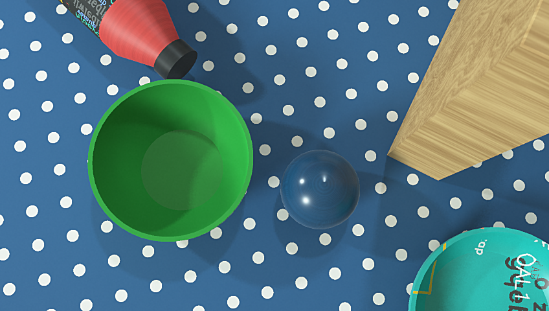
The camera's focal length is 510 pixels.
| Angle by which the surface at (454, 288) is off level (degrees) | 0° |
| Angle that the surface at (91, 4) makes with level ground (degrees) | 33° |
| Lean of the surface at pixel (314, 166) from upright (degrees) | 61° |
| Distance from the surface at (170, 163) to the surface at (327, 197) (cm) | 12 centimetres |
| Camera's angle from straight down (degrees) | 11° |
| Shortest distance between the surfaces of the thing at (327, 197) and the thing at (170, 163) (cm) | 2 centimetres |
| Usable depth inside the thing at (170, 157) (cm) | 4 centimetres |
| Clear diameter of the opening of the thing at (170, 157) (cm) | 10 centimetres |
